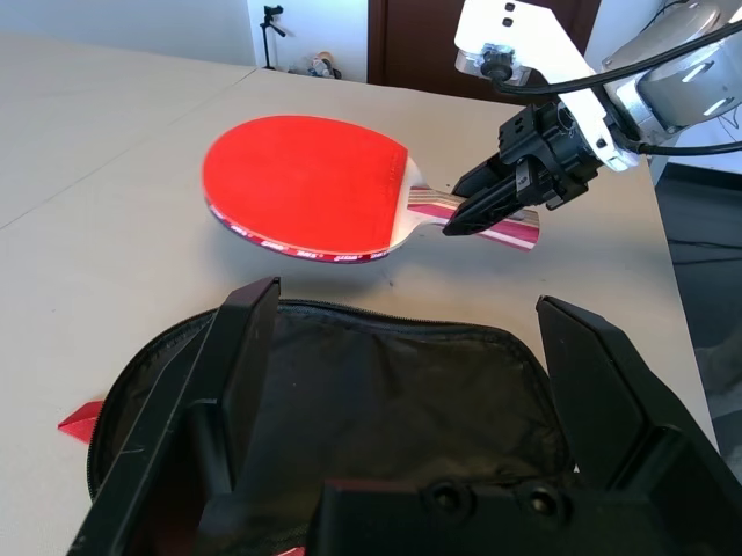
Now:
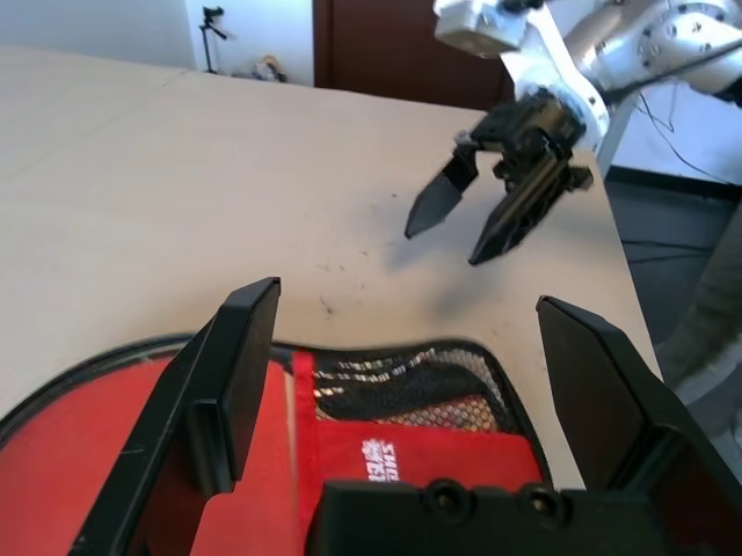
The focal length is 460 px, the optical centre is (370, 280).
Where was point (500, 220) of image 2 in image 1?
moved
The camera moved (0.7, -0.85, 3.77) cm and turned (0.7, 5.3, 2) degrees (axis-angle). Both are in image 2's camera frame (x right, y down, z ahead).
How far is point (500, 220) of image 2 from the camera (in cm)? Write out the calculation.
Match in image 1: it moved, so can't triangulate
Depth ≈ 25.8 cm
